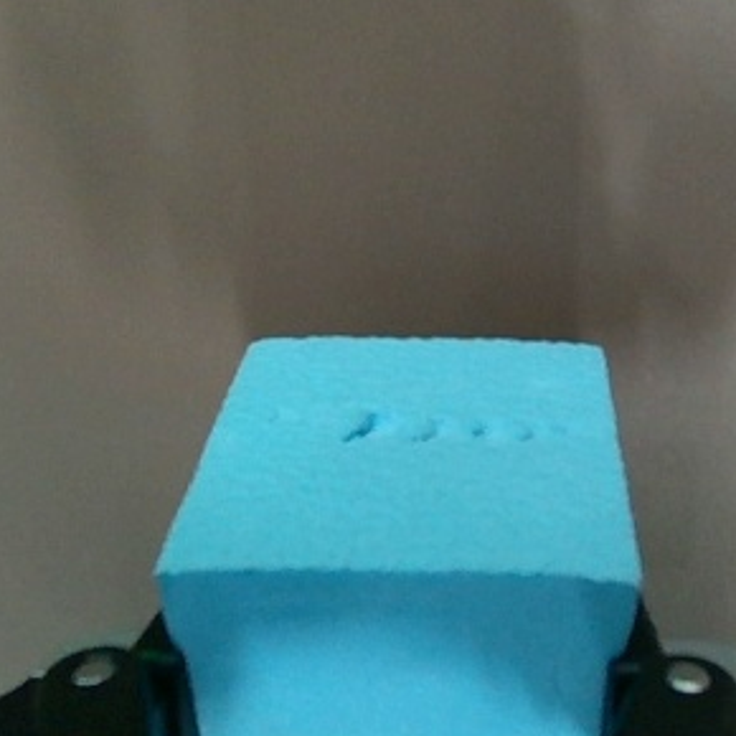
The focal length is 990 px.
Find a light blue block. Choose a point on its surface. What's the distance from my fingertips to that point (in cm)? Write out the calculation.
Where the fingertips would meet: at (418, 618), depth ≈ 16.4 cm
Light blue block: at (402, 567), depth ≈ 11.5 cm
Forward = object depth - fingertip depth = 11.5 - 16.4 = -4.9 cm
Right of the fingertips ≈ 0.1 cm
Down from the fingertips ≈ -2.5 cm
Distance = √(forward² + right² + down²) = √((-4.9)² + 0.1² + (-2.5)²) = 5.5 cm
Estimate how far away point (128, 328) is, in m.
0.211
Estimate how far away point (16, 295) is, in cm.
21.5
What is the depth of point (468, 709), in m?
0.121
